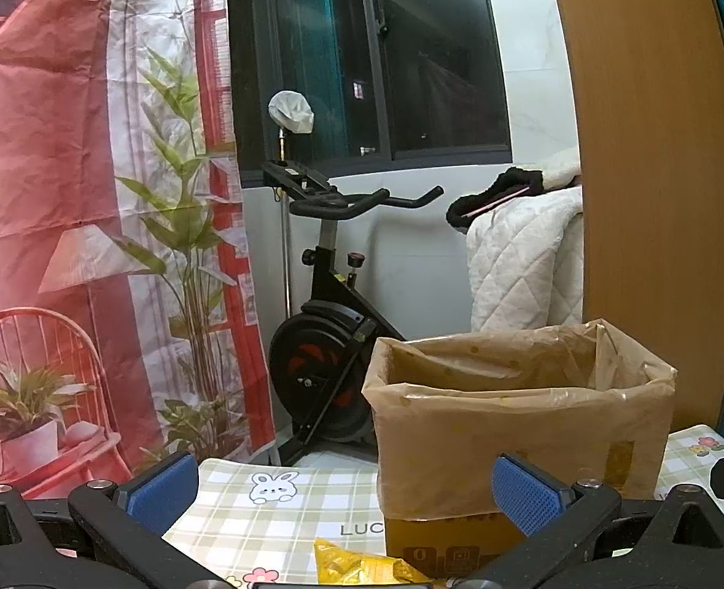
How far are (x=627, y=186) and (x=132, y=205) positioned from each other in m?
1.03

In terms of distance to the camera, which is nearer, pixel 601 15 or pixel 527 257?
pixel 601 15

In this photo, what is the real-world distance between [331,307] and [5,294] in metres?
0.98

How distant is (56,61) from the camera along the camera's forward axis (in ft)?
2.42

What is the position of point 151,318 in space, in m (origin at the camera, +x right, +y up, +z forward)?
(-0.502, -0.049, 1.013)

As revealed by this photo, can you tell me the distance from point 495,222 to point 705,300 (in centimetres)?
54.0

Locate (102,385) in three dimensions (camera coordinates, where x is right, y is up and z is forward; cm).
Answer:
(-58.3, -19.2, 89.1)

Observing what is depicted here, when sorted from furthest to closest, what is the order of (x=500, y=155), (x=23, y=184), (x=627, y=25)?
(x=500, y=155) > (x=23, y=184) > (x=627, y=25)

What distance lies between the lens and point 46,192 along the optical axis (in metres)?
0.77

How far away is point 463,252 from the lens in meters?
1.50

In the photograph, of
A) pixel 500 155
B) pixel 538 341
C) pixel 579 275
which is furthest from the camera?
pixel 500 155

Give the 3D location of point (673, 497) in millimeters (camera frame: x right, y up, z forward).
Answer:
(70, -42, 76)

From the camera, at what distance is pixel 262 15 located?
186.1 cm

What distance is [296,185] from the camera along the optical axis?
1.39 meters

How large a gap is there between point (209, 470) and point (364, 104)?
154.9cm

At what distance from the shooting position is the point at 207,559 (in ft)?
1.55

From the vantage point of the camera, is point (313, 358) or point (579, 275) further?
point (313, 358)

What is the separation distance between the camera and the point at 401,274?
1.66 m

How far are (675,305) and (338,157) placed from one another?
1.48 m

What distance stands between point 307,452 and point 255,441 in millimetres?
403

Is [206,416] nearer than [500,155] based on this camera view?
Yes

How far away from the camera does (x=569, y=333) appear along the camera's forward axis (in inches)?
21.62

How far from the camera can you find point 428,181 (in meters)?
1.51
